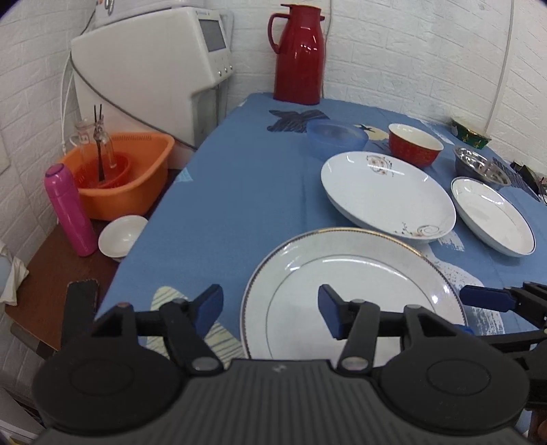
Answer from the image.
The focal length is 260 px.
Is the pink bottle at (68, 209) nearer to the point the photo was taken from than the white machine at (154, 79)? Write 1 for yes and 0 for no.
1
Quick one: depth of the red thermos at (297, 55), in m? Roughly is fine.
0.56 meters
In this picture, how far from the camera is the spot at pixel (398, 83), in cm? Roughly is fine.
67 centimeters
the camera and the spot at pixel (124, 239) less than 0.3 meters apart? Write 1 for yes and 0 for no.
0
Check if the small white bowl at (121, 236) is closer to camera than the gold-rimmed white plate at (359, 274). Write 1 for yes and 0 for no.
0
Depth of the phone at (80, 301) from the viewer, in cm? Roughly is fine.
33 centimeters
